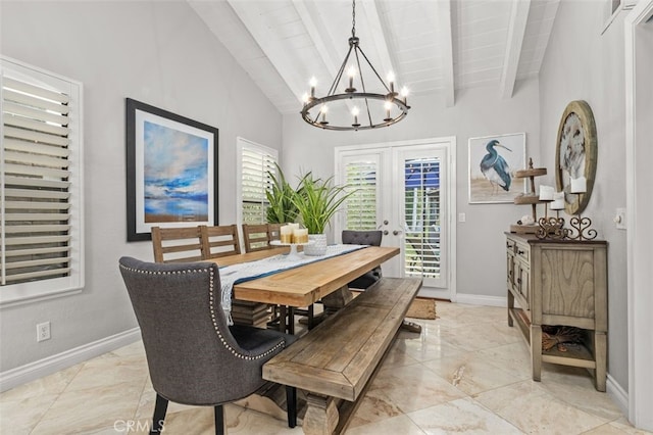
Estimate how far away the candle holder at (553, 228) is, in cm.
222.9
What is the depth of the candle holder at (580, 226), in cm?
229.9
